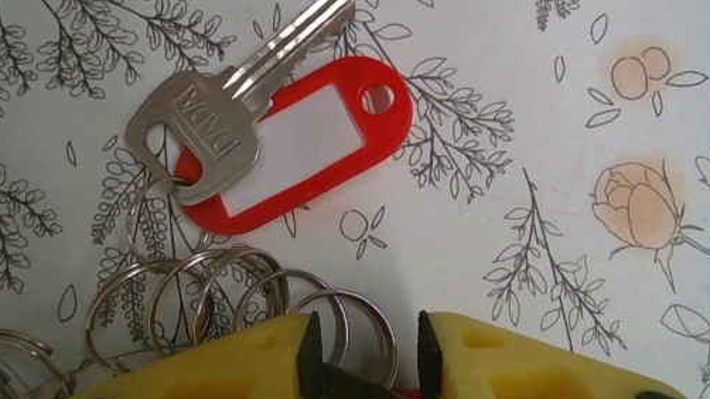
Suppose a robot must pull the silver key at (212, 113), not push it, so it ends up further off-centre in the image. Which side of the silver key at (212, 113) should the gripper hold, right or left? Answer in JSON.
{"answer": "left"}

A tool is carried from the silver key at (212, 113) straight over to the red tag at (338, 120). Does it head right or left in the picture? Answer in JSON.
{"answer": "right"}

